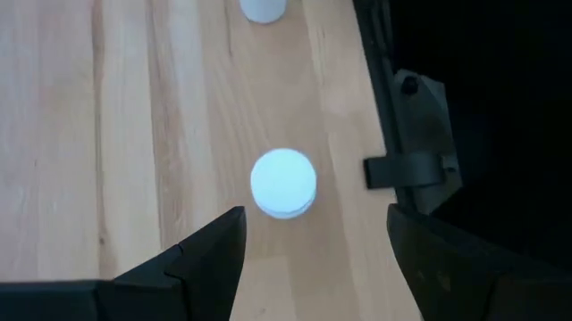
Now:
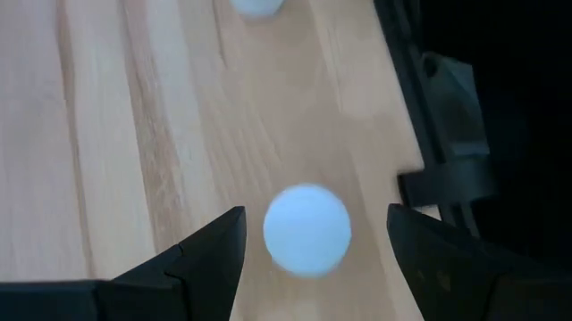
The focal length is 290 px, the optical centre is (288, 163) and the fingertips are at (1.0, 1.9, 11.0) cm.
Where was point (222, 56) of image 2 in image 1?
[229, 53]
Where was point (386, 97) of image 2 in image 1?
[361, 99]
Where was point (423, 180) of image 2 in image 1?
[384, 166]
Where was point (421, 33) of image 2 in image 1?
[393, 49]
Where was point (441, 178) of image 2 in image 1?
[399, 166]
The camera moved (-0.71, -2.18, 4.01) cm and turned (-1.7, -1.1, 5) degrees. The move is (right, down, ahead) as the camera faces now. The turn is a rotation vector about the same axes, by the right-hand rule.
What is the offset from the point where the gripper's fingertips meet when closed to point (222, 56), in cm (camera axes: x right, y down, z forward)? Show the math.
In image 1: (229, 53)
Lens distortion: small
Without the rotation = (229, 53) rotated by (1.7, 1.1, -5) degrees = (224, 49)
Parallax in y = 49 - 56 = -7 px, too small to triangulate
Depth ~ 20.8 cm
Right of the camera = (x - centre x) * depth / focal length = (222 - 288) * 20.8 / 290 = -4.7 cm
Down from the camera = (y - centre y) * depth / focal length = (56 - 163) * 20.8 / 290 = -7.7 cm
Offset = (right, down, depth) - fingertips = (-4.7, -7.7, 20.8) - (1.0, 1.9, 11.0) = (-5.7, -9.6, 9.8) cm
Between the fingers? no
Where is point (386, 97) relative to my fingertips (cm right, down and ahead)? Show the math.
In image 1: (361, 99)
Lens distortion: small
Without the rotation = (361, 99) rotated by (1.7, 1.1, -5) degrees = (361, 83)
Parallax in x = 361 - 386 = -25 px
Pixels from centre = 361 - 288 = 73 px
Depth = (focal length * move right - pixels from centre * move ahead) / parallax = (290 * (-0.71) - 73 * 4.01) / (-25) = (-205.9 - 292.73) / (-25) = -498.63 / (-25) = 19.9 cm
Right of the camera = (x - centre x) * depth / focal length = (386 - 288) * 19.9 / 290 = 6.7 cm
Down from the camera = (y - centre y) * depth / focal length = (97 - 163) * 19.9 / 290 = -4.5 cm
Offset = (right, down, depth) - fingertips = (6.7, -4.5, 19.9) - (1.0, 1.9, 11.0) = (5.7, -6.4, 8.9) cm
Between the fingers? no
